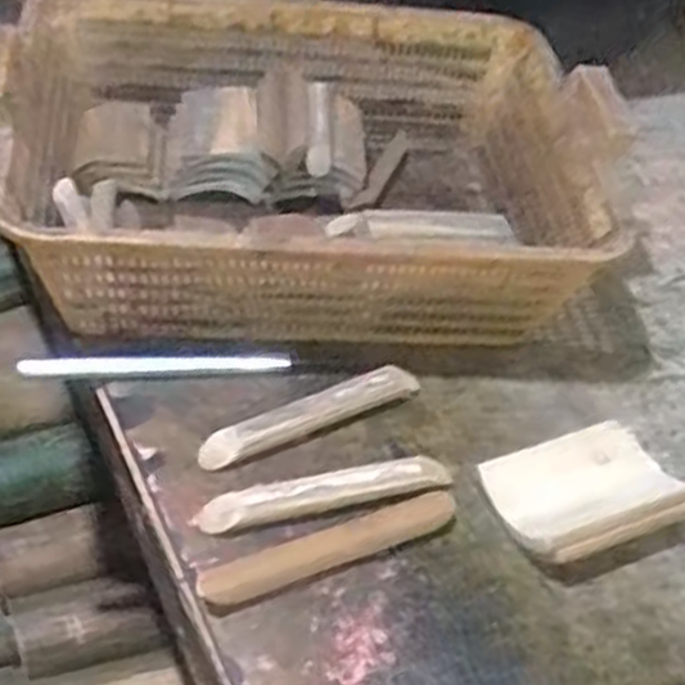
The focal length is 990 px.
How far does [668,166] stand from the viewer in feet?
2.952

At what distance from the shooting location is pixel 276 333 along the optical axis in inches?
25.74

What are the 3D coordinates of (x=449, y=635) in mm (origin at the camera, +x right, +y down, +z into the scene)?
(58, 159, 528)

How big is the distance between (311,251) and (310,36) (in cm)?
26.9

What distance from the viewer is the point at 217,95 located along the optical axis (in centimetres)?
76.1

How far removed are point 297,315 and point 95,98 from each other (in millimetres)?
255

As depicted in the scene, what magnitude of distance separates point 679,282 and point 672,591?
0.964ft

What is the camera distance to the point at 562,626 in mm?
544

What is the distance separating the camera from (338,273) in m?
0.600

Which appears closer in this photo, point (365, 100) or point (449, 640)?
point (449, 640)

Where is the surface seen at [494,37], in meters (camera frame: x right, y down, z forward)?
(0.116, -0.233, 0.781)

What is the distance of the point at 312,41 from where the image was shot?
2.534ft

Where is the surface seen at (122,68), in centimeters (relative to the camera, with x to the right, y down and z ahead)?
(-16.7, -20.6, 75.8)

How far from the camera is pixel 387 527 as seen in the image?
562mm

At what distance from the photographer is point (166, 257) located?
569 mm

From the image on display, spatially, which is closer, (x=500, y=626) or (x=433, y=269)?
(x=500, y=626)

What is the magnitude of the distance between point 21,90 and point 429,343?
36.2 centimetres

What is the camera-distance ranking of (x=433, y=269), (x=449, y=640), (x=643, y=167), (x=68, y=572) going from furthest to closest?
1. (x=68, y=572)
2. (x=643, y=167)
3. (x=433, y=269)
4. (x=449, y=640)

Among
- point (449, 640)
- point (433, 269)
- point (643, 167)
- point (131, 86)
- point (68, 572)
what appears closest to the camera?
point (449, 640)

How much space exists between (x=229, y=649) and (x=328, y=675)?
0.053 m

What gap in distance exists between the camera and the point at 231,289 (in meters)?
0.606

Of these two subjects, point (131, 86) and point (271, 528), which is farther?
point (131, 86)

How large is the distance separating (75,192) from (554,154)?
1.089 feet
